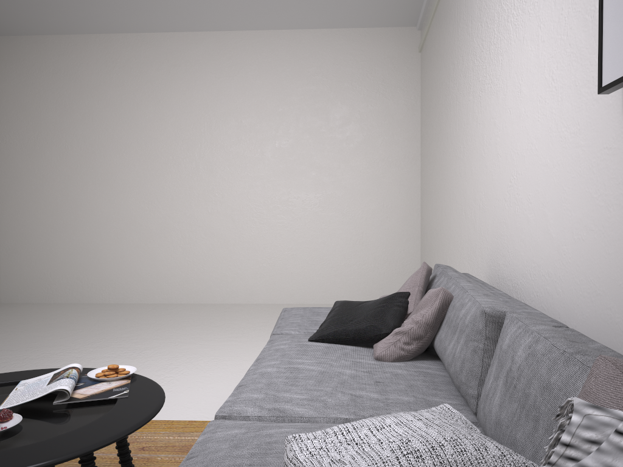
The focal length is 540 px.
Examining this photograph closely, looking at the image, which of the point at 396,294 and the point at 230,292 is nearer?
the point at 396,294

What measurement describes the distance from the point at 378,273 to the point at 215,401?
3546mm

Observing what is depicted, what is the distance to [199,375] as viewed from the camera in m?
3.52

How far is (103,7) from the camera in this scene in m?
5.60

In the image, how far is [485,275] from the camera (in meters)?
3.04

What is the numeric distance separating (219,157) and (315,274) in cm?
179

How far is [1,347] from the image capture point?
14.1ft

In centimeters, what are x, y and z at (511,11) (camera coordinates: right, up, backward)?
(83, 104, -250)

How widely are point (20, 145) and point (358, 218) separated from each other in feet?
13.7

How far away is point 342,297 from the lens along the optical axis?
250 inches

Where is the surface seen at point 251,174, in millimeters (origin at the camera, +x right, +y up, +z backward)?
(-962, 700, -6363)

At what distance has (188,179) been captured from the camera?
6.40m

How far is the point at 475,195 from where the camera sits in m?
3.29

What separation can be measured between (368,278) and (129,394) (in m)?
4.69

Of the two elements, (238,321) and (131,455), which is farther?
(238,321)

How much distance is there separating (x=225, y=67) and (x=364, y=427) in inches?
232

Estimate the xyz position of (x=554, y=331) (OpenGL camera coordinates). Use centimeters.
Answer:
(54, -24, -131)

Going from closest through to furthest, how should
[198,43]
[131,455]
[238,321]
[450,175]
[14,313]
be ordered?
[131,455] < [450,175] < [238,321] < [14,313] < [198,43]

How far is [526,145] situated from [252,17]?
4.46 meters

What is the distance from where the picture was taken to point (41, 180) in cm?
649

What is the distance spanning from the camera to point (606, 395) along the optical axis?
0.65 m

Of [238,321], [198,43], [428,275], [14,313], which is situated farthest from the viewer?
[198,43]

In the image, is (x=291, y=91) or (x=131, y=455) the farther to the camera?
(x=291, y=91)
